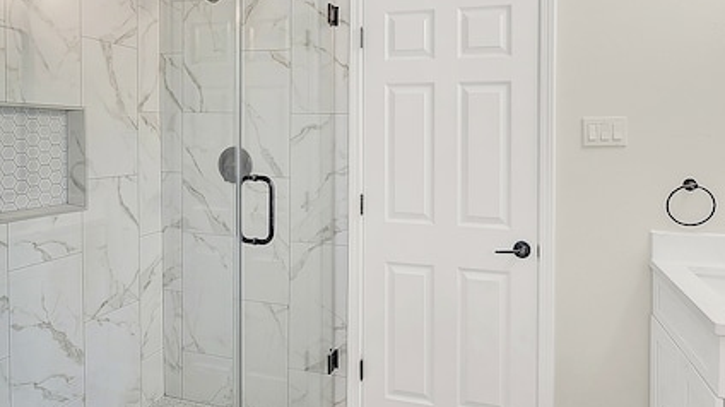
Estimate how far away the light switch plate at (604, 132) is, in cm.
199.5
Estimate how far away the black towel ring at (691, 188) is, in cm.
191.1
